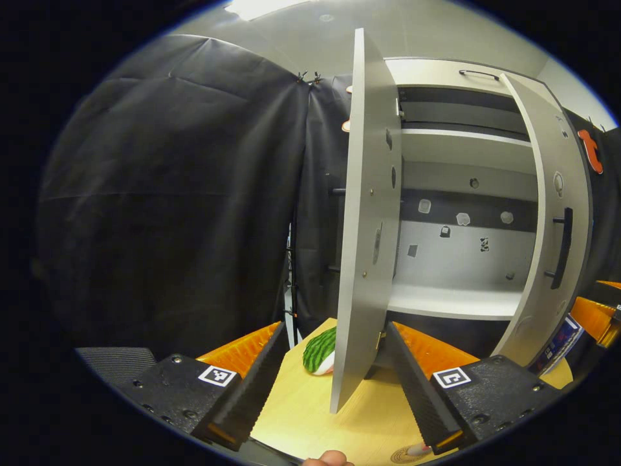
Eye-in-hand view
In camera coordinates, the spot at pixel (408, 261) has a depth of 625mm.
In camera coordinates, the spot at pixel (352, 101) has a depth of 170mm.
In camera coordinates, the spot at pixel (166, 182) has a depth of 413mm.
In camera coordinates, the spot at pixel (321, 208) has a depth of 855mm.
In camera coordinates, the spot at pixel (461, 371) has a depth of 52mm.
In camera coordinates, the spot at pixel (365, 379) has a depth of 432mm.
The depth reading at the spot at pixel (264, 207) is 708mm.
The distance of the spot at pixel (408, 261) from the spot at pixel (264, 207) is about 535mm.
